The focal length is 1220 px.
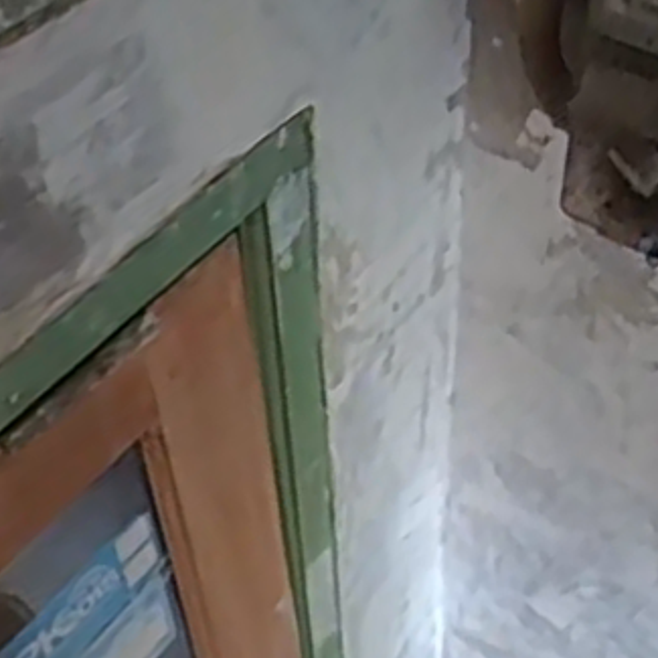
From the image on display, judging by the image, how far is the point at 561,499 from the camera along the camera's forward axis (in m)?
0.856

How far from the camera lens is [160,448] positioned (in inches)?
22.98

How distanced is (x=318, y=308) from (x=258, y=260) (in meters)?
0.069

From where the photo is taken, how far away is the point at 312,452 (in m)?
0.704

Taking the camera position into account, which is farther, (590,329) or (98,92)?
(590,329)

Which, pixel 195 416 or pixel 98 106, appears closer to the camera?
pixel 98 106

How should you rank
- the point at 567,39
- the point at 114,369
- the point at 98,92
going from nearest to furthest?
the point at 98,92
the point at 114,369
the point at 567,39

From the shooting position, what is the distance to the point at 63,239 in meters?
0.441

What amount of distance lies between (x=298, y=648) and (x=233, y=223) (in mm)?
382

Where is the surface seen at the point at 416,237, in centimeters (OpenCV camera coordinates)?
(5.0, -5.2, 69.8)

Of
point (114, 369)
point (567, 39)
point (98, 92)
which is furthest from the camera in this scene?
point (567, 39)

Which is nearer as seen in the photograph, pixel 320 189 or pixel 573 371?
pixel 320 189

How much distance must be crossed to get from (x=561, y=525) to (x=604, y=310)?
232 millimetres

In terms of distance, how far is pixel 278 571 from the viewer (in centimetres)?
74.0

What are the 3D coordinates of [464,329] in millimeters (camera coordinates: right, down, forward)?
(89, 0, 799)

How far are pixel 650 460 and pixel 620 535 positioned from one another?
0.092 metres

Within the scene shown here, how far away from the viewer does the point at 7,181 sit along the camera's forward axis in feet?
1.336

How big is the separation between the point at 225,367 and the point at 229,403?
25mm

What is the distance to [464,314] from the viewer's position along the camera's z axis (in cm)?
79.2

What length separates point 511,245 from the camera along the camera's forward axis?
725 millimetres

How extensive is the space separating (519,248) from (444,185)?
0.211 feet

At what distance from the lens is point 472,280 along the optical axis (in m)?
0.768

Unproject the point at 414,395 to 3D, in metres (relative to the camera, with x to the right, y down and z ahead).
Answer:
(0.056, 0.044, 0.802)
